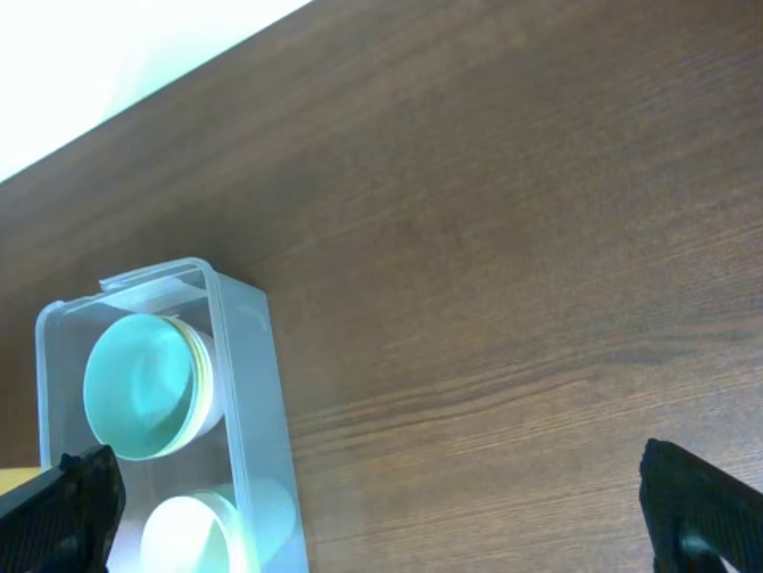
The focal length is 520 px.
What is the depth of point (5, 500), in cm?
7.2
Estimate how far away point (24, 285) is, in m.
0.601
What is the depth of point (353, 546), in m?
0.413
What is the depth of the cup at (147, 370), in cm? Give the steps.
True size ≈ 11.9 cm
Edges: (141, 313), (158, 455)
Apparent size = √((158 − 141)² + (455 − 313)²) = 143 px
Depth = focal length × true size ÷ apparent size = 520 × 11.9 ÷ 143 = 43.3 cm
